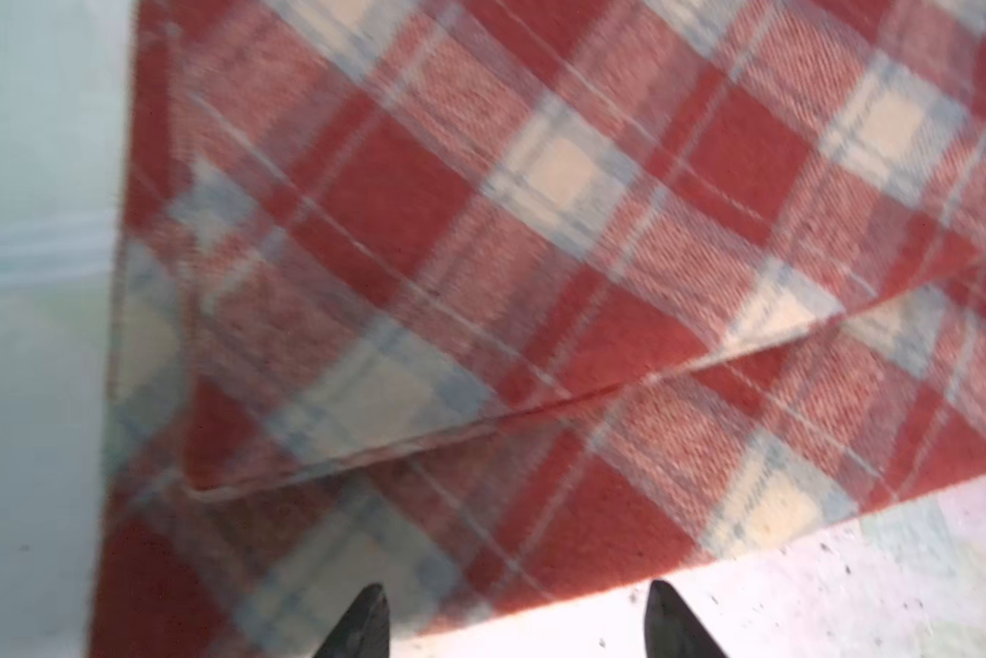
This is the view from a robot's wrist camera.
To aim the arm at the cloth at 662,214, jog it five centimetres right and four centimetres up.
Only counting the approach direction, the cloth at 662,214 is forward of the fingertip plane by ten centimetres.
